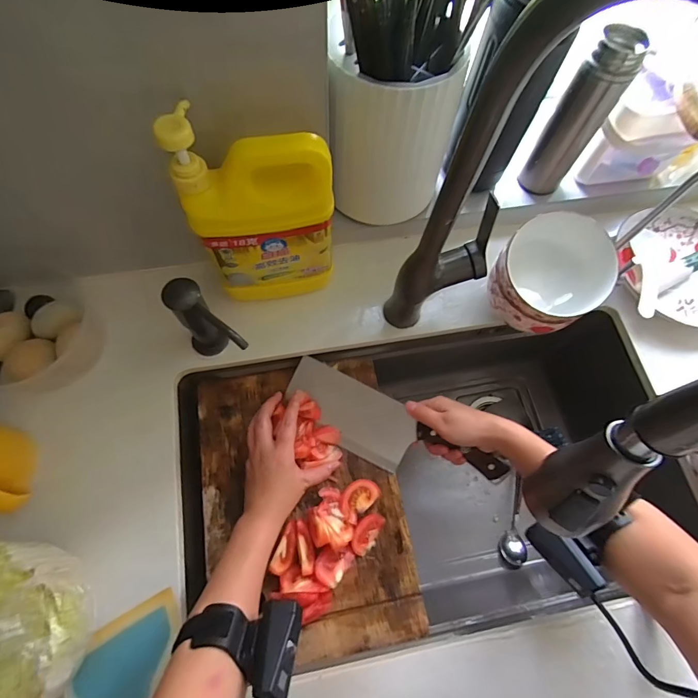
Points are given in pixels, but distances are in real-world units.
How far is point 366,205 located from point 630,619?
0.567 m

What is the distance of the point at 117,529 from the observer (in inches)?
20.04

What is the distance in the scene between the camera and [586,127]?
483 mm

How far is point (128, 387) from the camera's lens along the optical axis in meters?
0.544

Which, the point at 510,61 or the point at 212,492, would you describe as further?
the point at 212,492

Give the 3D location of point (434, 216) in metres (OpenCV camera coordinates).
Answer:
(0.077, -0.119, 0.346)

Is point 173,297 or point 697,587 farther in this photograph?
point 173,297

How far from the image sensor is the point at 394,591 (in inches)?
18.29

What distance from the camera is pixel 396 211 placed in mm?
511

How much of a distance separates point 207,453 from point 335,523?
19.1cm

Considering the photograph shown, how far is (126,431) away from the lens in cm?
53.8

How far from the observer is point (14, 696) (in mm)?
287

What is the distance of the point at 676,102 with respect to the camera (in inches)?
18.17

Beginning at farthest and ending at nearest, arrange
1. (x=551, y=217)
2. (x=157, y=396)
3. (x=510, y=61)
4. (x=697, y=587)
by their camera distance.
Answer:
(x=157, y=396) → (x=551, y=217) → (x=697, y=587) → (x=510, y=61)

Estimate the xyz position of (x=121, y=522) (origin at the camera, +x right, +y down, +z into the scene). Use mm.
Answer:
(-302, 230, 514)

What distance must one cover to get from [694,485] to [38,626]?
689 millimetres

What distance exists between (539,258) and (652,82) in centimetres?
28.0

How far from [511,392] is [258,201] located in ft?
1.900

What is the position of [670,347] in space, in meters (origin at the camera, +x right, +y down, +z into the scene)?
(0.426, -0.002, 0.513)

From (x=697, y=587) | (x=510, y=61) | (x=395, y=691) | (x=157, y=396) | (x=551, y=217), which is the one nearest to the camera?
(x=510, y=61)

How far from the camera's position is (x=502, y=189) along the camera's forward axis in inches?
23.69

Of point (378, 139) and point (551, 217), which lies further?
point (551, 217)

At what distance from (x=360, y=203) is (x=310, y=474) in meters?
0.353
